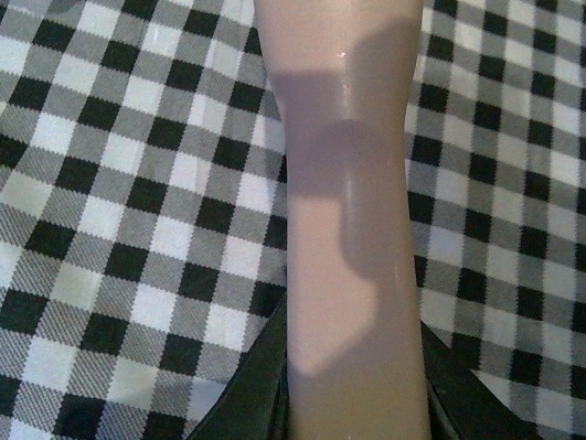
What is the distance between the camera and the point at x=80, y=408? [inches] About 4.5 inches.
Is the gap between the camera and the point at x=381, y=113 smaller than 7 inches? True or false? True.
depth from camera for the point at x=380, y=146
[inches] About 3.2 inches.
